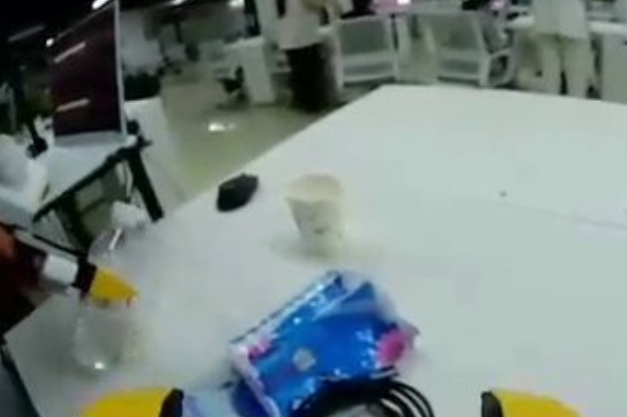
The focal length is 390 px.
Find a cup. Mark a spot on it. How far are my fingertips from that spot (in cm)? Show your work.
Where the fingertips would meet: at (355, 368), depth: about 12.8 cm
Cup: at (326, 216), depth: about 46.1 cm
Forward = object depth - fingertip depth = 46.1 - 12.8 = 33.3 cm
Right of the fingertips: about -0.6 cm
Down from the fingertips: about -4.5 cm
Total distance = sqrt(forward^2 + right^2 + down^2) = sqrt(33.3^2 + (-0.6)^2 + (-4.5)^2) = 33.6 cm
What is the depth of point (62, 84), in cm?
67.3
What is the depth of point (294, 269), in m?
0.477
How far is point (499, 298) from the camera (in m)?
0.367
